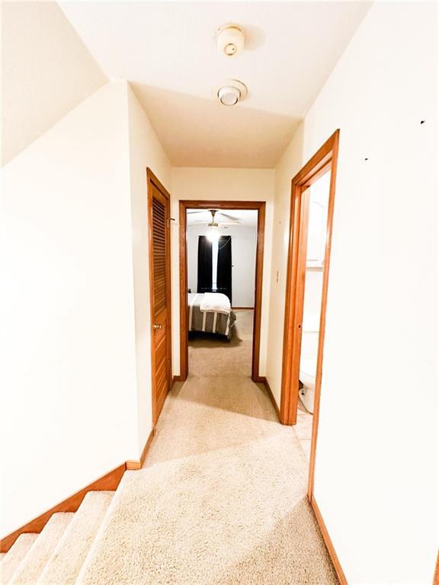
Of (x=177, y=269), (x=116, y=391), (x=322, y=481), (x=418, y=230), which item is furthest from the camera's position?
(x=177, y=269)

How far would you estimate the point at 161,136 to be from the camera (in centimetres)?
193

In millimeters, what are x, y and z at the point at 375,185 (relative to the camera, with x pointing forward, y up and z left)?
(917, 404, -588)

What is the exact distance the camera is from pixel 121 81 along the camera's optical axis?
1.33 meters

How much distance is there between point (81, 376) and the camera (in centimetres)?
151

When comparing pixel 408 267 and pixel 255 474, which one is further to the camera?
pixel 255 474

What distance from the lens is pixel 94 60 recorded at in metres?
1.20

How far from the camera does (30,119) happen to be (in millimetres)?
1226

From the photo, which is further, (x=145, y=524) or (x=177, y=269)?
(x=177, y=269)

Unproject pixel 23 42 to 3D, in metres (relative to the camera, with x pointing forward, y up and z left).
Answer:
(0.98, 1.01, 0.79)

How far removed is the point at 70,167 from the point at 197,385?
92.6 inches

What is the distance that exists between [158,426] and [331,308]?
5.69ft

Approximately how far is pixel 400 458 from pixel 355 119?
4.23 ft

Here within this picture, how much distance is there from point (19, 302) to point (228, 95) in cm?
170

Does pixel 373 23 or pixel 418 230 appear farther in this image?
pixel 373 23

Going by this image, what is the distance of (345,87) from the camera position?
1.13 m

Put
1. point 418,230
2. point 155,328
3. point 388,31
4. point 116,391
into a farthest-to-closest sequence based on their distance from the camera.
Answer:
point 155,328 → point 116,391 → point 388,31 → point 418,230

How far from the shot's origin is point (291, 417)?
2113 mm

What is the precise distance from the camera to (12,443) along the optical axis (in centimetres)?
158

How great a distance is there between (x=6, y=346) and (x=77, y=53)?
162cm

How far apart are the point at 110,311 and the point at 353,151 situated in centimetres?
150

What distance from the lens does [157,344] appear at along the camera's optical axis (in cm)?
207

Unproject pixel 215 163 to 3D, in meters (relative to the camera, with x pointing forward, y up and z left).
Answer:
(2.45, 1.30, 0.04)
